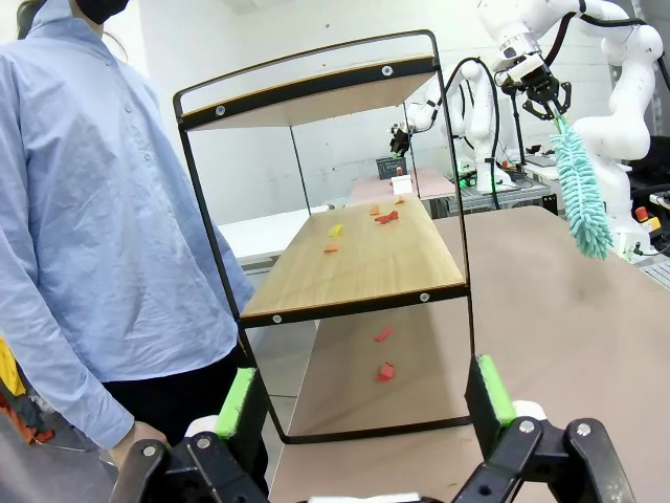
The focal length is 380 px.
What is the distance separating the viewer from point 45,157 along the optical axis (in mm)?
320

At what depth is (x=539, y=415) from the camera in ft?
0.319

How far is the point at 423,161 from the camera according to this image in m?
3.071

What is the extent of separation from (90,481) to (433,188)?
2302 mm

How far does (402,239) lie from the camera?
17.03 inches

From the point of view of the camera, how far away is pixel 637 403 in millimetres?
296

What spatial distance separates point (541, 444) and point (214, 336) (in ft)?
1.668

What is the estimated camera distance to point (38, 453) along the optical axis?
4.598ft

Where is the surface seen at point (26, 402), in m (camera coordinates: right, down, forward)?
(-1.699, 0.710, 1.430)

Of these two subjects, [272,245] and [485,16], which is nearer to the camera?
[485,16]

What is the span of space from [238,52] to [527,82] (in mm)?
3024

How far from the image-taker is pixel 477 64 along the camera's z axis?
1.623 metres

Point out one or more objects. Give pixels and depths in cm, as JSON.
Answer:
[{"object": "small dark sign", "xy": [391, 167], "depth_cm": 223.8}]

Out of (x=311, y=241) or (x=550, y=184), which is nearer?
(x=311, y=241)

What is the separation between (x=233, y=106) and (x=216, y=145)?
93.13 inches

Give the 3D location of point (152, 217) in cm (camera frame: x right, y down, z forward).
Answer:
(-25.7, -7.2, 46.3)

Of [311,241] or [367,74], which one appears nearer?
[367,74]

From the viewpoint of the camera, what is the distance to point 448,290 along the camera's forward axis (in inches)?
11.84
